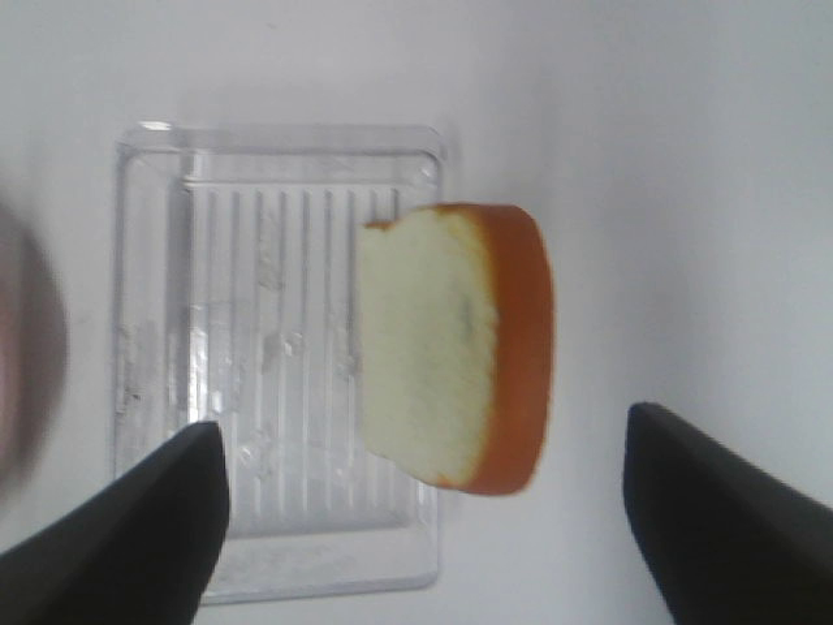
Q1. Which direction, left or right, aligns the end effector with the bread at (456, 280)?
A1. right

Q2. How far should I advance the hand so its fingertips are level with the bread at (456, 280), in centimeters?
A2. 10 cm

